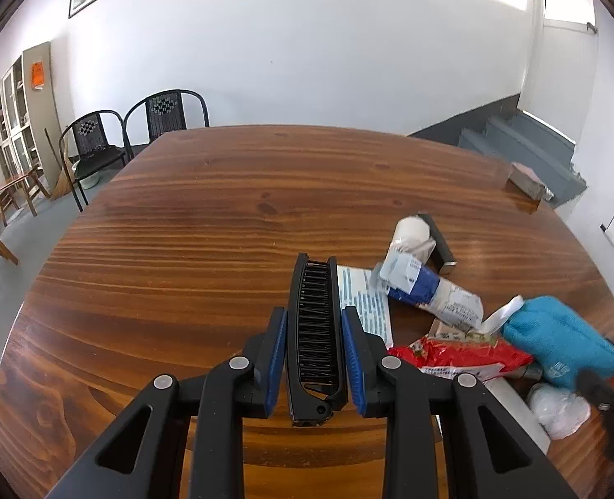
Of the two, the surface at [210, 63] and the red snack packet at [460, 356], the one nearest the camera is the red snack packet at [460, 356].
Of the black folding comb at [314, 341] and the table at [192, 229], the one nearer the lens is the black folding comb.
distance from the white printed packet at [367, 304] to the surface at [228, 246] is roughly 149 mm
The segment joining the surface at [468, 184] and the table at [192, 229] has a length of 469 mm.
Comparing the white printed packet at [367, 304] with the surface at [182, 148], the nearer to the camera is the white printed packet at [367, 304].
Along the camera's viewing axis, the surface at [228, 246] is 251 mm out.
